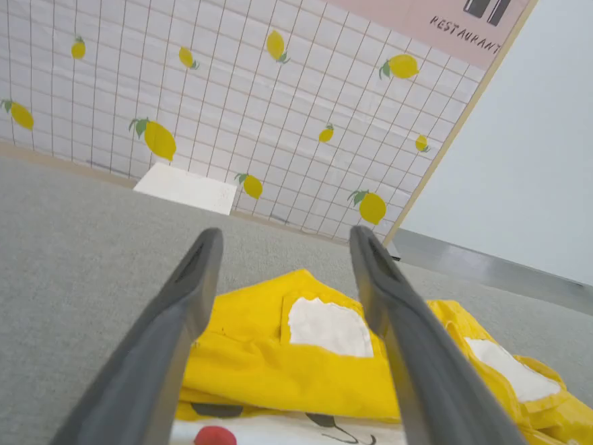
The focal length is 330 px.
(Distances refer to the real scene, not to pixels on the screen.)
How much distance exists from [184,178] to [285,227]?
0.31 m

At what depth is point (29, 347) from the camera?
6.81 inches

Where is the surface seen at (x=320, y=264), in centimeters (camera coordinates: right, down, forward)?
(2.4, 4.4, 34.7)

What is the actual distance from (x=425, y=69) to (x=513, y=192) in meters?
0.64

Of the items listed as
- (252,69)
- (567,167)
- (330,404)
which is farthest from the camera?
(567,167)

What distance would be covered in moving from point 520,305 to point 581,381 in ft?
0.39

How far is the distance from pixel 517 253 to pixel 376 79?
956 mm

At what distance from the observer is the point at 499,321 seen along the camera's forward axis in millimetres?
383

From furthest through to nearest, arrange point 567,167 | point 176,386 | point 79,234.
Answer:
point 567,167 → point 79,234 → point 176,386

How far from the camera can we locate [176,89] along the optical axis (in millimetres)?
725

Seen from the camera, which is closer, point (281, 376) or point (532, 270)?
point (281, 376)

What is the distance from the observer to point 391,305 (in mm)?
78

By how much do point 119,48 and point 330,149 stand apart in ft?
1.73

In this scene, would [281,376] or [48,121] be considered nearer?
[281,376]

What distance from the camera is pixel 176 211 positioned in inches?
13.35

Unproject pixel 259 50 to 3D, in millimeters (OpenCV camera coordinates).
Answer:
(-81, -371, 693)

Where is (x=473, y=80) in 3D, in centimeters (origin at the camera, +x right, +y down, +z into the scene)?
(39.7, -32.1, 75.1)

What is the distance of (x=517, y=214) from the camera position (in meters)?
1.18

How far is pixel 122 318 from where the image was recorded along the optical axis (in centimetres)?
20.9

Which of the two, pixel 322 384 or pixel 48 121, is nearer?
pixel 322 384

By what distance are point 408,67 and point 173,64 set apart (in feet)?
1.70

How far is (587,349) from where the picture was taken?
1.345ft

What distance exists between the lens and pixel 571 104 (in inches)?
38.44
